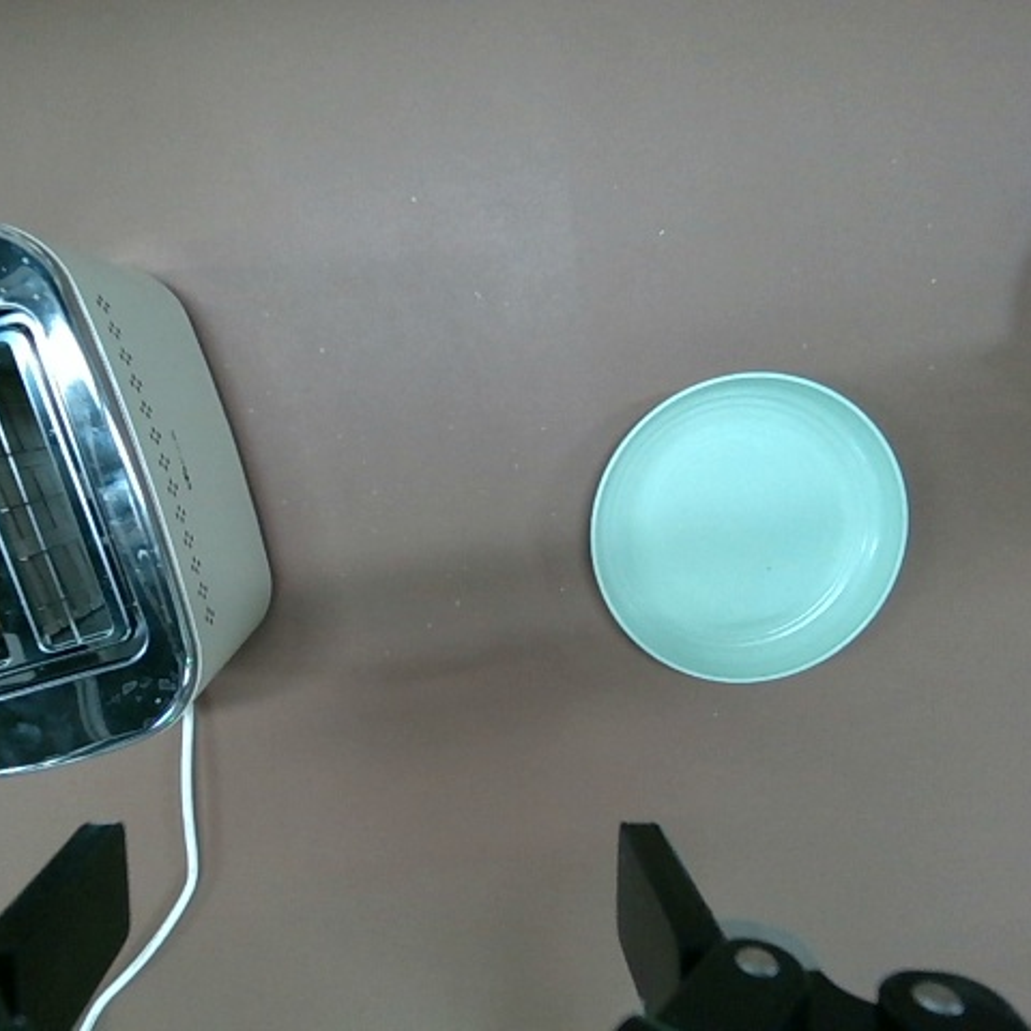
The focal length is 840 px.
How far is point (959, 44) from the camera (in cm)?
49.7
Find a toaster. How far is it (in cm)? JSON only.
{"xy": [50, 370], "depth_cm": 36.4}
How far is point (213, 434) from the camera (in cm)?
50.1
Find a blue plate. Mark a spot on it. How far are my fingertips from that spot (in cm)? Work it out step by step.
Where the fingertips would meet: pixel (375, 839), depth ≈ 16.4 cm
Blue plate: pixel (752, 503), depth ≈ 54.0 cm
Forward = object depth - fingertip depth = 54.0 - 16.4 = 37.6 cm
Right of the fingertips ≈ 22.1 cm
Down from the fingertips ≈ -7.6 cm
Straight-line distance = √(forward² + right² + down²) = √(37.6² + 22.1² + (-7.6)²) = 44.3 cm
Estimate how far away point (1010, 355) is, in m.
0.524
